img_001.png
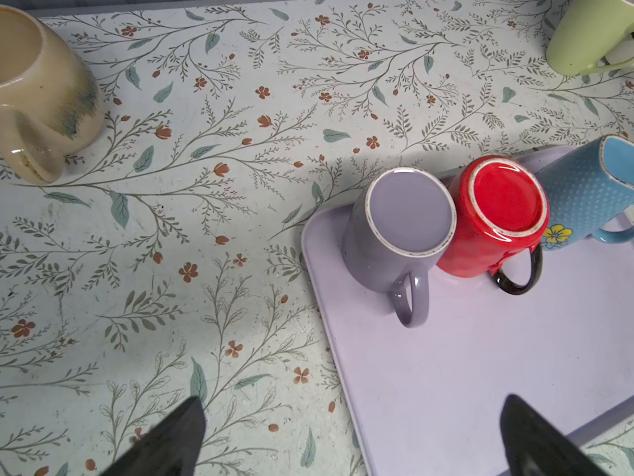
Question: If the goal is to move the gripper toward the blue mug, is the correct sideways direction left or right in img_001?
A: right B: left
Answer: A

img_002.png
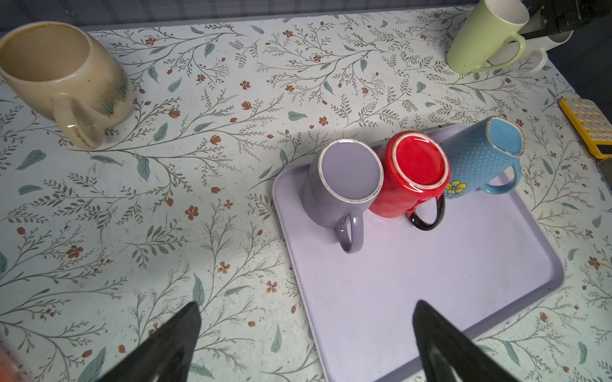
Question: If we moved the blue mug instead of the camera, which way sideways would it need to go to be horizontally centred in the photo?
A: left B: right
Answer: A

